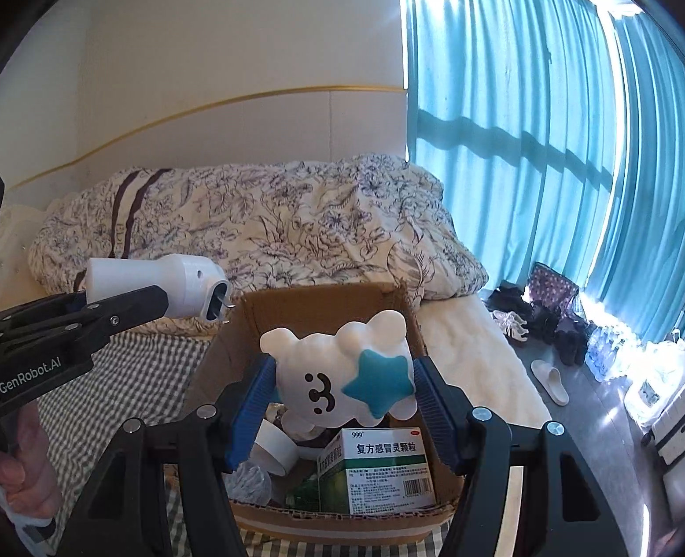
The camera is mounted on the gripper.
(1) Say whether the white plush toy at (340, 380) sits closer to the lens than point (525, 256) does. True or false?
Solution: true
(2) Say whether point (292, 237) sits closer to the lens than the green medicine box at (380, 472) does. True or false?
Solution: false
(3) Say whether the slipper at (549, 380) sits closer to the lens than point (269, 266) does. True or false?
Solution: false
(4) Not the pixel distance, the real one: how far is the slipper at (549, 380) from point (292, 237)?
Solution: around 127.5 centimeters
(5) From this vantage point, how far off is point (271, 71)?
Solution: around 92.1 centimeters
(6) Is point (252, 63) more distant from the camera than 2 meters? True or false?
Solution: false
